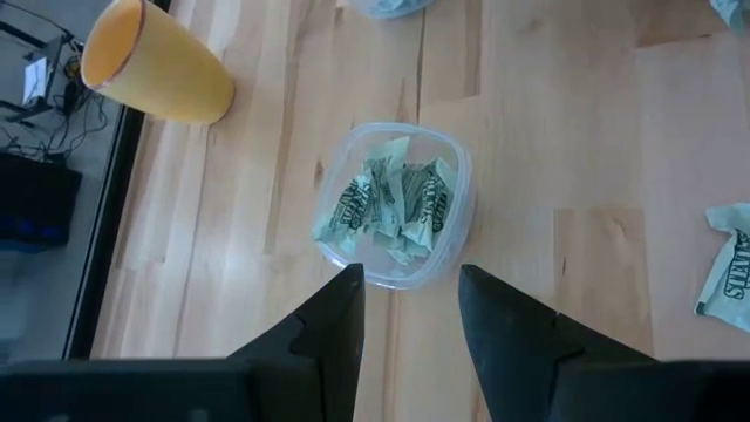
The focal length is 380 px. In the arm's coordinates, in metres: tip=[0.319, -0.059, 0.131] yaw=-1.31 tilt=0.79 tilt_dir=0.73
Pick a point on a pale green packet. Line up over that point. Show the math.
Pale green packet: at (722, 304)
Where the gripper would land: (488, 314)
Error right in the image: about 0.106 m
Error up in the image: about 0.000 m
Image right, in the arm's axes = (cos(yaw), sin(yaw)) = (cos(-1.31), sin(-1.31)) = (0.258, -0.966)
Image up, in the arm's axes = (-sin(yaw), cos(yaw)) = (0.966, 0.258)
Move = error right * image right + error up * image up = 0.106 * (0.258, -0.966) + 0.000 * (0.966, 0.258) = (0.027, -0.102) m
Goal = tip + move = (0.319, -0.059) + (0.027, -0.102) = (0.346, -0.161) m
Distance to move = sqrt(0.027^2 + (-0.102)^2) = 0.106 m
Lined up already (within 0.02 m)? 0.106 >= 0.02, so no
